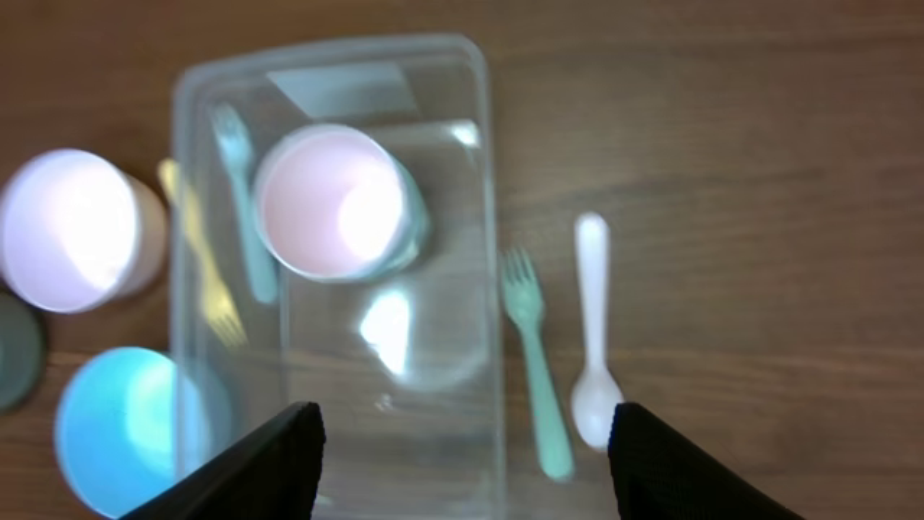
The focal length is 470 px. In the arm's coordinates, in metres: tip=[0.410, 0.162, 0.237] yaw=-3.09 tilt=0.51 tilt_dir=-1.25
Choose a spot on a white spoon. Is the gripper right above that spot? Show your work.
White spoon: at (595, 396)
Going straight down, the gripper lands at: (510, 330)
Gap right in the image ≈ 0.058 m
Gap up in the image ≈ -0.044 m
Image right, in the arm's axes = (cos(yaw), sin(yaw)) = (cos(-3.09), sin(-3.09)) = (-0.999, -0.052)
Image up, in the arm's axes = (-sin(yaw), cos(yaw)) = (0.052, -0.999)
Move = gap right × image right + gap up × image up = 0.058 × (-0.999, -0.052) + (-0.044) × (0.052, -0.999) = (-0.060, 0.041) m
New position = tip + move = (0.410, 0.162) + (-0.060, 0.041) = (0.350, 0.203) m
Distance to move = √((-0.060)² + 0.041²) = 0.073 m
Lined up (within 0.02 m)? 0.073 ≥ 0.02, so no
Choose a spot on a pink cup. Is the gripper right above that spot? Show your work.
Pink cup: at (81, 215)
Going straight down, the gripper lands at: (510, 330)
Gap right in the image ≈ -0.346 m
Gap up in the image ≈ 0.087 m
Image right, in the arm's axes = (cos(yaw), sin(yaw)) = (cos(-3.09), sin(-3.09)) = (-0.999, -0.052)
Image up, in the arm's axes = (-sin(yaw), cos(yaw)) = (0.052, -0.999)
Move = gap right × image right + gap up × image up = -0.346 × (-0.999, -0.052) + 0.087 × (0.052, -0.999) = (0.350, -0.069) m
New position = tip + move = (0.410, 0.162) + (0.350, -0.069) = (0.760, 0.093) m
Distance to move = √(0.350² + (-0.069)²) = 0.357 m
Lined up (within 0.02 m)? 0.357 ≥ 0.02, so no
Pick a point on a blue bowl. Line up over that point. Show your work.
Blue bowl: at (117, 454)
Going straight down, the gripper lands at: (510, 330)
Gap right in the image ≈ -0.301 m
Gap up in the image ≈ -0.100 m
Image right, in the arm's axes = (cos(yaw), sin(yaw)) = (cos(-3.09), sin(-3.09)) = (-0.999, -0.052)
Image up, in the arm's axes = (-sin(yaw), cos(yaw)) = (0.052, -0.999)
Move = gap right × image right + gap up × image up = -0.301 × (-0.999, -0.052) + (-0.100) × (0.052, -0.999) = (0.295, 0.116) m
New position = tip + move = (0.410, 0.162) + (0.295, 0.116) = (0.705, 0.278) m
Distance to move = √(0.295² + 0.116²) = 0.317 m
Lined up already (within 0.02 m)? 0.317 ≥ 0.02, so no
